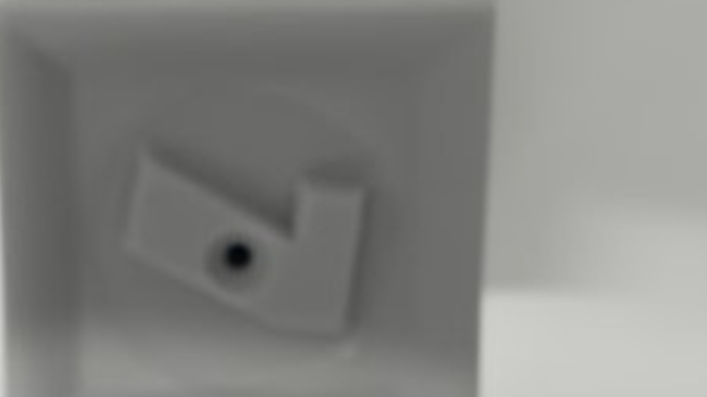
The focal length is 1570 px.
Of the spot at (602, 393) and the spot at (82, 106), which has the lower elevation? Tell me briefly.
The spot at (602, 393) is lower.
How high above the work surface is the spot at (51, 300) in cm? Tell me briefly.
Its height is 5.3 cm.
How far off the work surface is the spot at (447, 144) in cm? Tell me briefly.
Its height is 5.1 cm.
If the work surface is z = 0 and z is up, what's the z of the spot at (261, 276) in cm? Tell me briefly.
It's 5.1 cm up.
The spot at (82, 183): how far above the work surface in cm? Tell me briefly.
Its height is 5.2 cm.
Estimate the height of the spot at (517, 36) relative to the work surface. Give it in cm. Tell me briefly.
It's 0.0 cm up.
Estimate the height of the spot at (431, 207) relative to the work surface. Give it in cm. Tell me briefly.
It's 5.0 cm up.
